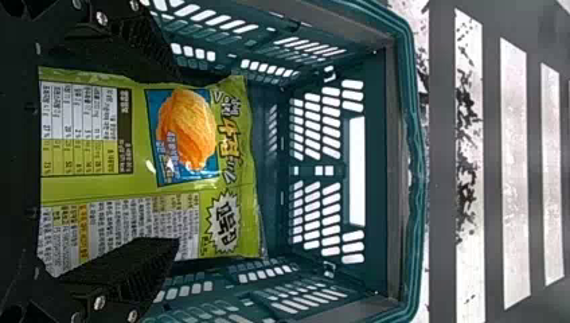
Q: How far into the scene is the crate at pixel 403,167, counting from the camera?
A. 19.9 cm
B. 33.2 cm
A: A.
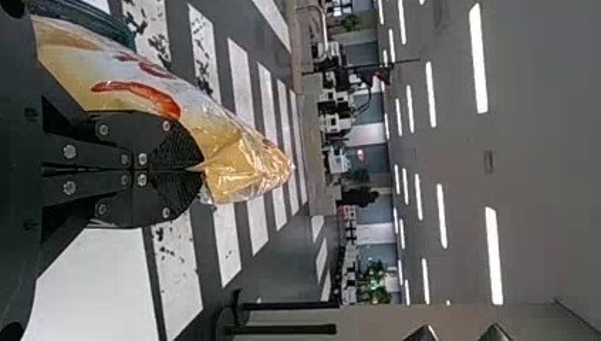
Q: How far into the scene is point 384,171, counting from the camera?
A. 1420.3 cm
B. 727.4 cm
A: A.
